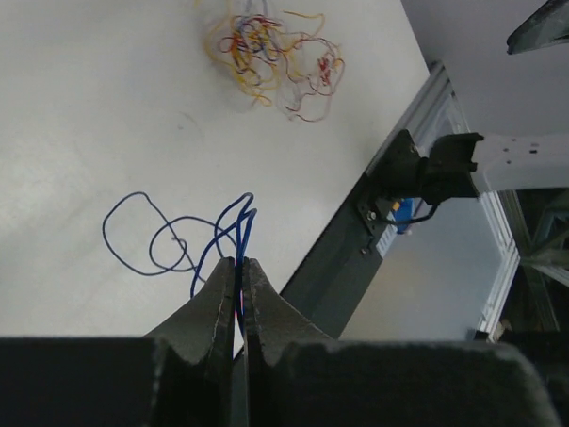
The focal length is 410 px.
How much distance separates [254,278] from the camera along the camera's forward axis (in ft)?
0.379

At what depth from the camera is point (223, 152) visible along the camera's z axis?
18.02 inches

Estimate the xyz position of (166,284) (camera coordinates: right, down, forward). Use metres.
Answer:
(-0.122, 0.072, 0.406)

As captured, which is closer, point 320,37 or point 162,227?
point 162,227

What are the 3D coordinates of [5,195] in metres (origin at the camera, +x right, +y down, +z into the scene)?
(-0.226, -0.015, 0.306)

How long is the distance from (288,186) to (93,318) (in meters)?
0.281

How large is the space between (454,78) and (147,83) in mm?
670

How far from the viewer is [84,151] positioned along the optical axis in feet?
1.149

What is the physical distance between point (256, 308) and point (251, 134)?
0.410m

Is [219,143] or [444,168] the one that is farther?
[444,168]

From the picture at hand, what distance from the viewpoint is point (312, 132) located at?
56.1 cm

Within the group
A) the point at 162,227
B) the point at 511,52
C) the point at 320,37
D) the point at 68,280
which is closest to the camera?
the point at 511,52

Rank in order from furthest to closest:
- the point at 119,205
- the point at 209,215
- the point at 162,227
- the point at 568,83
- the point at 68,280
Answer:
the point at 568,83, the point at 209,215, the point at 162,227, the point at 119,205, the point at 68,280

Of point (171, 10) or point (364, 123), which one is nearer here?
point (171, 10)

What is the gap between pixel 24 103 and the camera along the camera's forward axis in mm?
316

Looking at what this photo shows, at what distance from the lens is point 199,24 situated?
437mm

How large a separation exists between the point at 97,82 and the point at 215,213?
178 millimetres

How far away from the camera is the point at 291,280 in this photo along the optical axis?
53.0cm

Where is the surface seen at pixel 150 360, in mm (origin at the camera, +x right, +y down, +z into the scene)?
(-11, 12, 31)

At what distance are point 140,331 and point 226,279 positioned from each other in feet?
1.030

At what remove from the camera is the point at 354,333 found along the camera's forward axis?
0.624 m

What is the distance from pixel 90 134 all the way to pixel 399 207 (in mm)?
511

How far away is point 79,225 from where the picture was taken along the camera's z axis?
347 millimetres
